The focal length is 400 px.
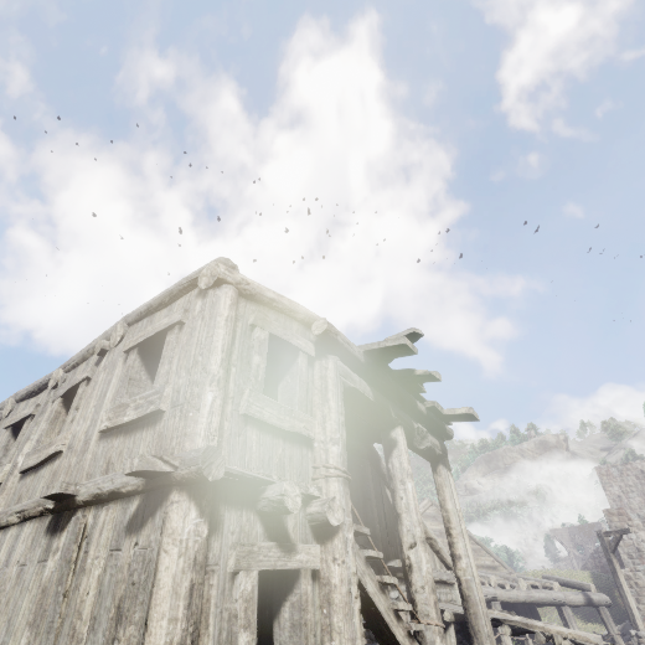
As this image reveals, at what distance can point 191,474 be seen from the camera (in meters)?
3.30

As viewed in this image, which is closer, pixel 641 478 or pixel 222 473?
pixel 222 473

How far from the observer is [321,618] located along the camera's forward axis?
13.9 feet

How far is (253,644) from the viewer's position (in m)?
3.30

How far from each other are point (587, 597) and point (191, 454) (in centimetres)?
2306

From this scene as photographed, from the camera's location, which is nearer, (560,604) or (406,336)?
(406,336)

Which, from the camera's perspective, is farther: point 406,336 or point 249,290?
point 406,336

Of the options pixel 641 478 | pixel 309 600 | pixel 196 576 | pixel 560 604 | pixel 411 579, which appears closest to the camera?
pixel 196 576

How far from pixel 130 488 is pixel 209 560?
1.06 metres

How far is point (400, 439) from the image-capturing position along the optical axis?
736 cm

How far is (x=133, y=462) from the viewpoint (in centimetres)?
331

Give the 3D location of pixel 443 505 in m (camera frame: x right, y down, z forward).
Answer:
(2.53, 3.91, 8.47)

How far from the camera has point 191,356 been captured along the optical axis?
176 inches

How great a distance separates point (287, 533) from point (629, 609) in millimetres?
19798

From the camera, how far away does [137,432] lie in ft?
14.5

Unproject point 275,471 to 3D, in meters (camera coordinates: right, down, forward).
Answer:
(-0.56, 1.77, 4.56)

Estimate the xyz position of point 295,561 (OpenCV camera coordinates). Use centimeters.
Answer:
(-29, 254, 411)

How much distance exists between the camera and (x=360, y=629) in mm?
4267

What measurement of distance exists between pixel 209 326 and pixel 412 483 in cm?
461

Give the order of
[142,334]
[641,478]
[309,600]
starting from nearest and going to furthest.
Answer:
[309,600], [142,334], [641,478]

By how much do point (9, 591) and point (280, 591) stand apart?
3119 mm

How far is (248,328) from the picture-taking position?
206 inches

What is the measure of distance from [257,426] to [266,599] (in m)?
2.29
